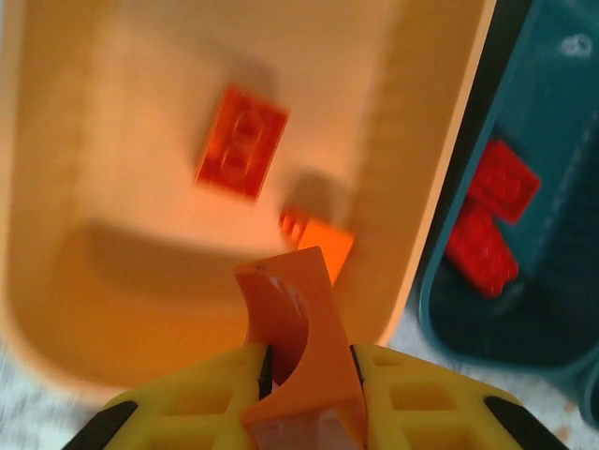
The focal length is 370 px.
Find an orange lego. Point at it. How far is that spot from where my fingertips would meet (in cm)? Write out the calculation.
Where the fingertips would meet: at (309, 359), depth ≈ 9.4 cm
Orange lego: at (241, 141), depth ≈ 17.0 cm
Ahead = object depth - fingertip depth = 17.0 - 9.4 = 7.6 cm
Right of the fingertips ≈ -3.0 cm
Down from the fingertips ≈ -7.4 cm
Distance = √(ahead² + right² + down²) = √(7.6² + (-3.0)² + (-7.4)²) = 11.0 cm
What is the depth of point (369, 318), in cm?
18.4
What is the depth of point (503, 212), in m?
0.232
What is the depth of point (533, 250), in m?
0.278
